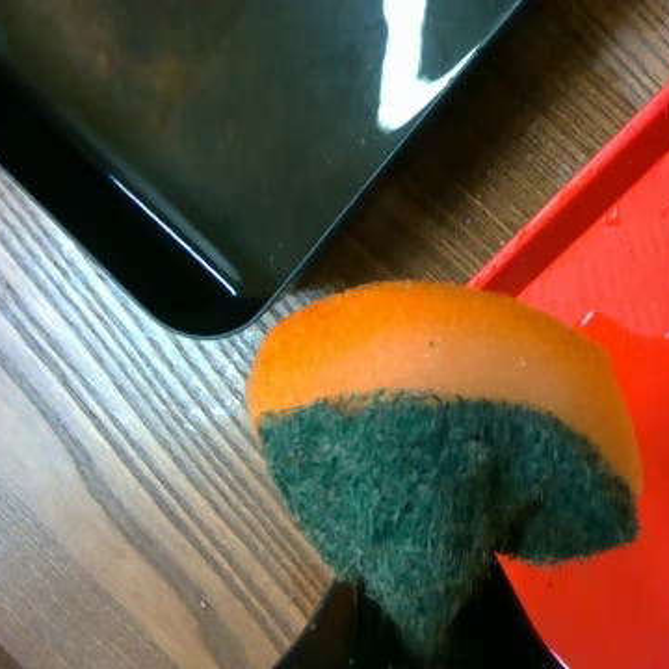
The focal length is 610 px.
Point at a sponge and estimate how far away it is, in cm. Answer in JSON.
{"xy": [433, 400], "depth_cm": 7.1}
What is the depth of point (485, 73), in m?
0.18
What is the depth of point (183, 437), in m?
0.22
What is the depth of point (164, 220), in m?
0.20
